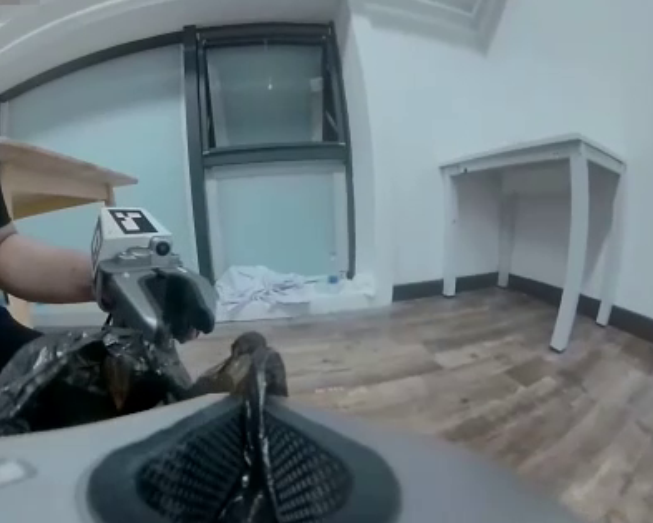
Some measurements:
Query: Quick one: depth of the bag @ (245, 470)?
Result: 8.8 cm
Query: Quick one: depth of pixel (83, 198)?
Result: 67.6 cm
Query: Quick one: depth of pixel (176, 268)?
Result: 26.7 cm
